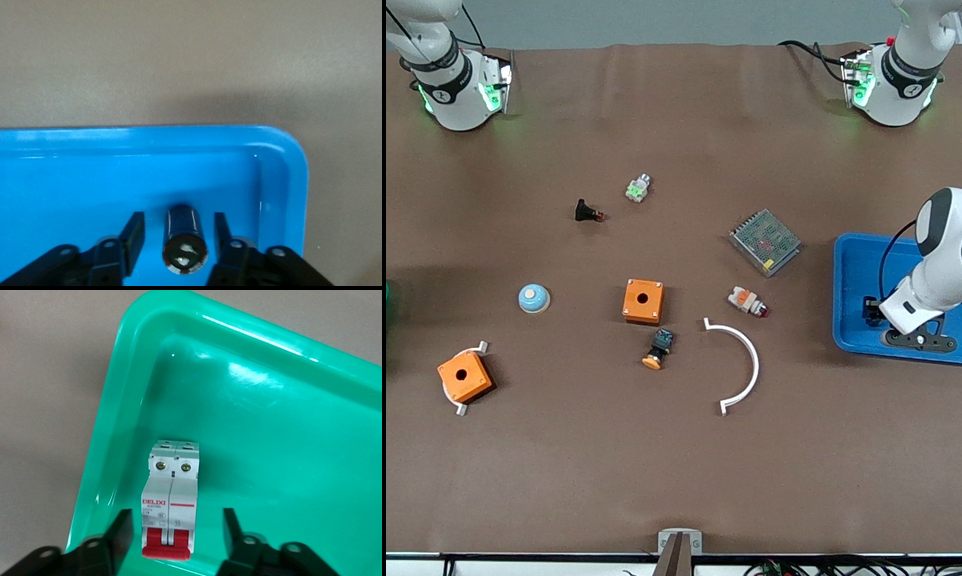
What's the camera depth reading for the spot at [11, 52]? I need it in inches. 6.6 inches
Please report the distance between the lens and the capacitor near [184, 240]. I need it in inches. 5.7 inches
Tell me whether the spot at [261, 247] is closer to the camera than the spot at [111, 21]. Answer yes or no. no
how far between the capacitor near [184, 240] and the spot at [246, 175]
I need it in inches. 3.0 inches
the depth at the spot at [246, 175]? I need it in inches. 7.5 inches
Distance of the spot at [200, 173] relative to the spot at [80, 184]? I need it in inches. 3.8 inches
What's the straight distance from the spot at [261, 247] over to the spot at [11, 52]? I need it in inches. 9.8 inches
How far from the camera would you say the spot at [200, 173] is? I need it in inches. 7.4 inches
